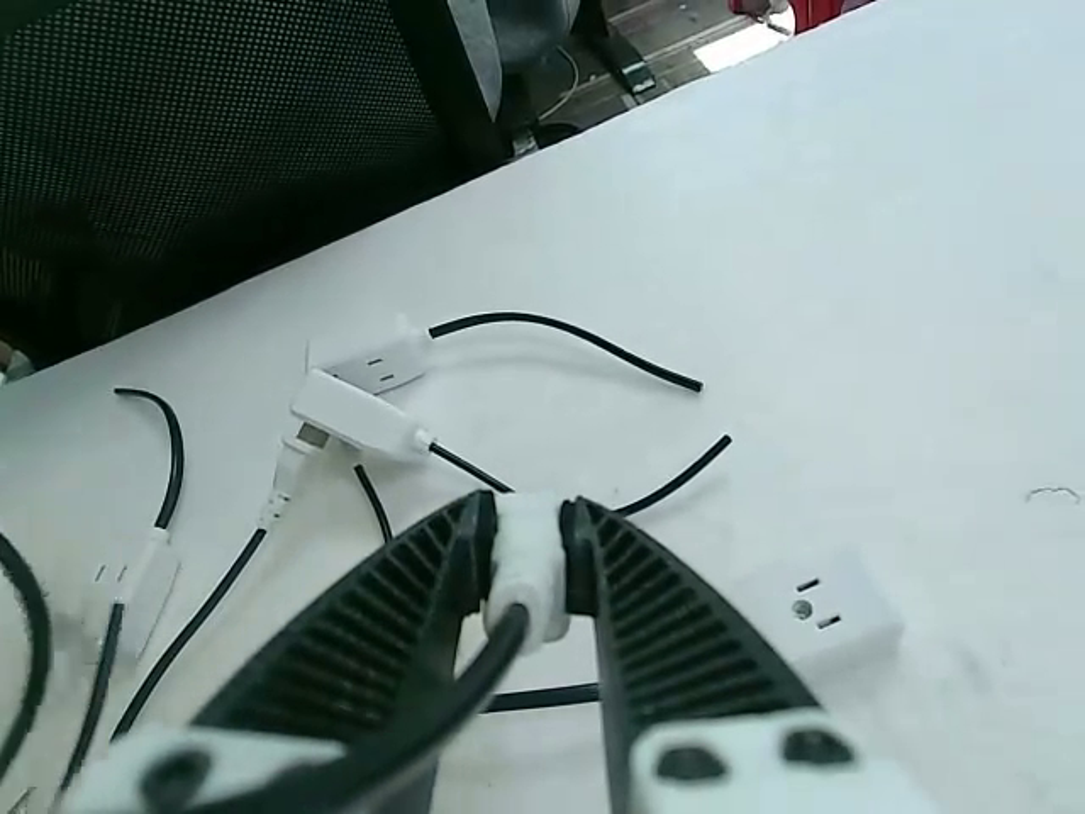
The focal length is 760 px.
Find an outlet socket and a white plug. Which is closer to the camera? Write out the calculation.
Outlet socket: at (826, 609), depth ≈ 22.8 cm
White plug: at (529, 585), depth ≈ 11.8 cm
Compare the depths: 11.8 < 22.8
Closer: white plug
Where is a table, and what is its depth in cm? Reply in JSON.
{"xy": [914, 255], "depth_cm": 30.9}
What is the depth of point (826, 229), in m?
0.330
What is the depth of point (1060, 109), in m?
0.328
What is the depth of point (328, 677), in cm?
8.9
